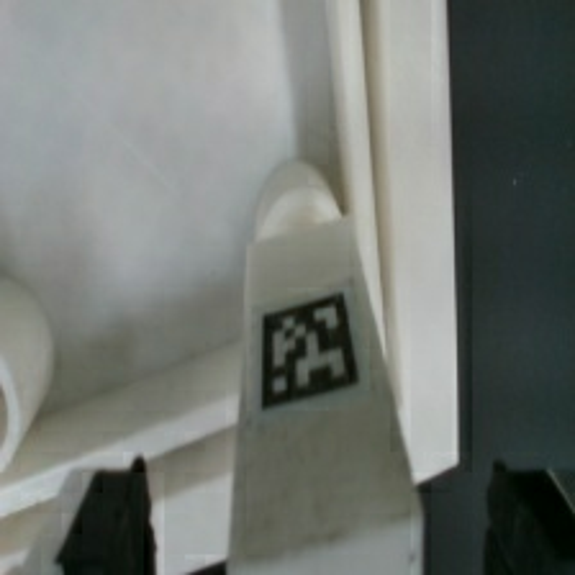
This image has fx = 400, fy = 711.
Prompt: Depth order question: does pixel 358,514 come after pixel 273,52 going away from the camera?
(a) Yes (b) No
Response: b

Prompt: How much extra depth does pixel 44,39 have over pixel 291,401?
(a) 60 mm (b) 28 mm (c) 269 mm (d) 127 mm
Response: a

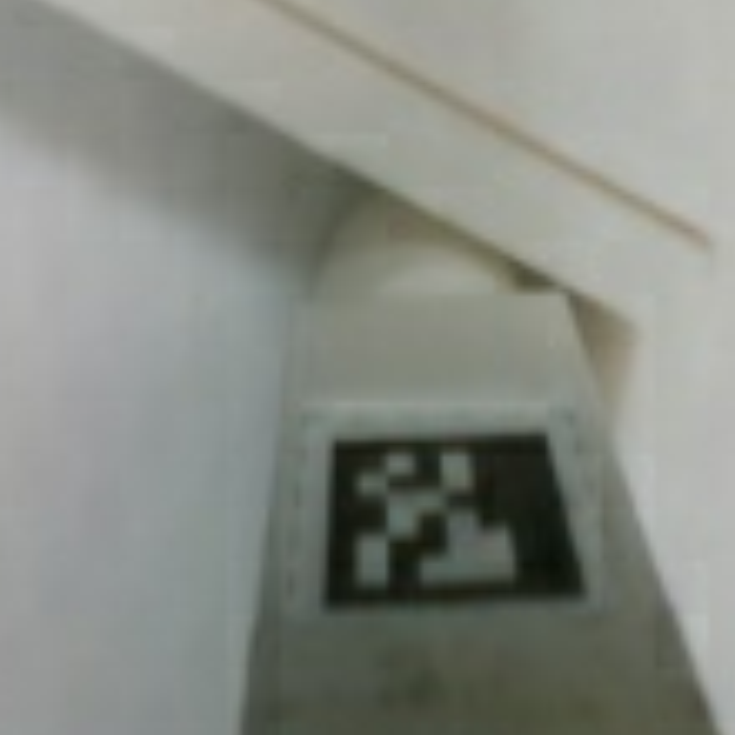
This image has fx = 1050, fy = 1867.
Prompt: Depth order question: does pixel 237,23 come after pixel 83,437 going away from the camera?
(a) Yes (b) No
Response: b

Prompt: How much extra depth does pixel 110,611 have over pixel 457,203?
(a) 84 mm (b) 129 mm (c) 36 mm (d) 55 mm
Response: c

